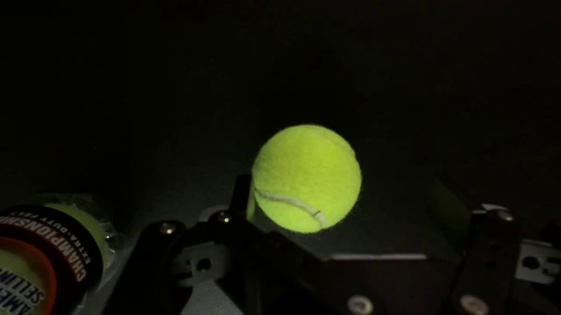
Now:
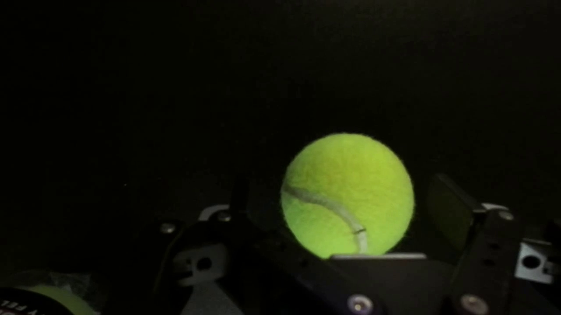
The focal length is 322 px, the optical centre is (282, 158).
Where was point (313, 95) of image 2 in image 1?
[262, 75]
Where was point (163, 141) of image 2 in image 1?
[126, 112]
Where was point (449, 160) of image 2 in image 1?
[382, 140]
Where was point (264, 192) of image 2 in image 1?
[216, 161]
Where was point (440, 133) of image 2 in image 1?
[376, 116]
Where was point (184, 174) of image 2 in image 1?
[145, 142]
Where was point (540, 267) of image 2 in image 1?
on the gripper
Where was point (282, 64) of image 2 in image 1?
[234, 45]
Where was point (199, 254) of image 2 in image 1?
on the gripper
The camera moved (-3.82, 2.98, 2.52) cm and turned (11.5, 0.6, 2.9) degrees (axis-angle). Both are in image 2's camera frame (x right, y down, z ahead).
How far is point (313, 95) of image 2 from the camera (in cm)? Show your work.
In image 1: (262, 75)
Lens distortion: small
Without the rotation = (262, 75) rotated by (-11.5, -0.6, -2.9) degrees = (257, 142)
Disparity in x = 257 - 313 = -56 px
Pixels from centre = 257 - 282 = -25 px
Depth = (focal length * move right - pixels from centre * move ahead) / disparity = (322 * (-3.82) - (-25) * 2.52) / (-56) = (-1230.04 - (-63)) / (-56) = -1167.04 / (-56) = 20.8 cm
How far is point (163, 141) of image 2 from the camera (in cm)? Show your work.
In image 1: (126, 112)
Lens distortion: small
Without the rotation = (126, 112) rotated by (-11.5, -0.6, -2.9) degrees = (122, 185)
Disparity in y = 185 - 141 = 44 px
Pixels from centre = 185 - 158 = 27 px
Depth = (focal length * move down - pixels from centre * move ahead) / disparity = (322 * 2.98 - 27 * 2.52) / 44 = (959.56 - 68.04) / 44 = 891.52 / 44 = 20.3 cm
